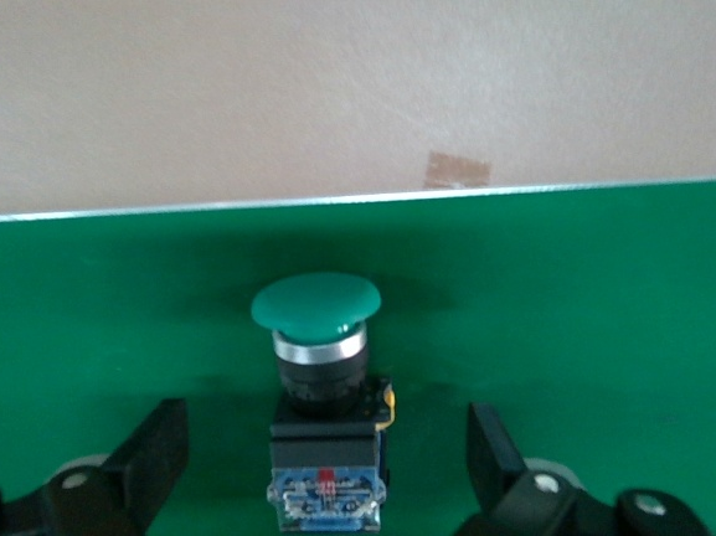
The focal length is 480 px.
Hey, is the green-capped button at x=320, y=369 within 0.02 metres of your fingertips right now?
nope

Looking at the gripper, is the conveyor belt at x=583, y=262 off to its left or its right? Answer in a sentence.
With respect to the fingers, the conveyor belt at x=583, y=262 is located on the right.

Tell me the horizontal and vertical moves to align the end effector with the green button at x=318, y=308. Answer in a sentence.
Lining the jaws up with the green button at x=318, y=308 requires a translation of 0.003 metres to the left and 0.041 metres up.

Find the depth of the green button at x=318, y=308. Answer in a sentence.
The distance from the camera to the green button at x=318, y=308 comes out to 0.145 metres.

